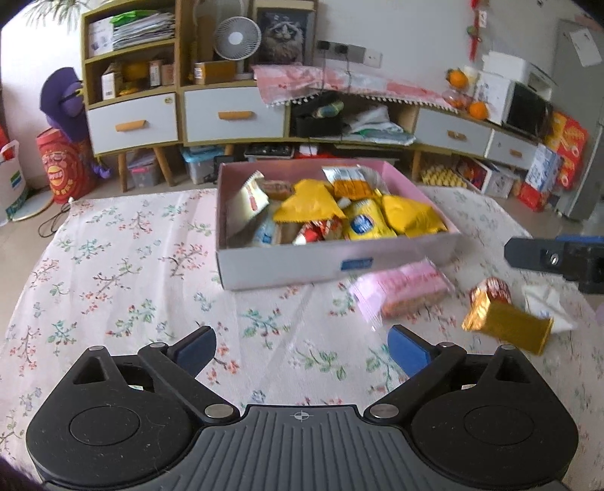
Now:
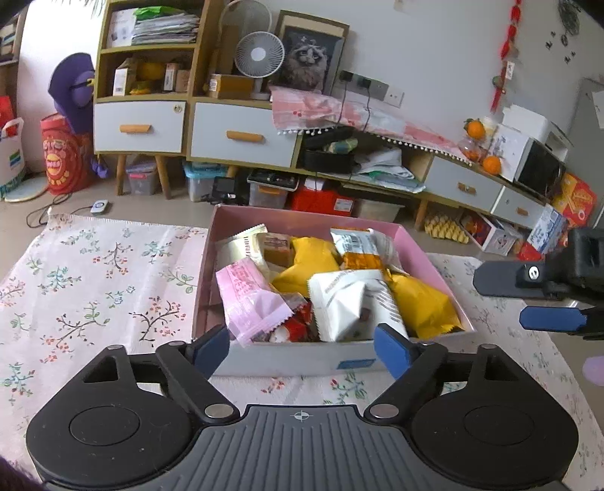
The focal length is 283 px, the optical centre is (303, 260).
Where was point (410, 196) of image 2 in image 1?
[402, 148]
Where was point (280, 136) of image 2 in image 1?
[269, 109]
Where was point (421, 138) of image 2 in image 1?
[404, 93]
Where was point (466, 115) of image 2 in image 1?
[446, 66]
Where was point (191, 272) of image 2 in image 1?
[208, 221]
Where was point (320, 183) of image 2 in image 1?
[314, 148]
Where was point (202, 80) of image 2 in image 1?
[186, 70]
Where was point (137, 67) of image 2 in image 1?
[122, 70]
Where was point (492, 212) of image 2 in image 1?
[485, 156]
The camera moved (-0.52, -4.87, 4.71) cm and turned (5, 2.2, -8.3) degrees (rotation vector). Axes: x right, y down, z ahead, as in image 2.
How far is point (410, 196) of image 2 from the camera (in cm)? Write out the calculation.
Same point in image 1: (402, 148)
Lens distortion: too large to triangulate
Depth by eye ≈ 109.2 cm
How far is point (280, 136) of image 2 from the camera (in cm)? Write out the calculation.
Same point in image 1: (269, 109)
Lens distortion: too large to triangulate
Depth by eye ≈ 88.0 cm
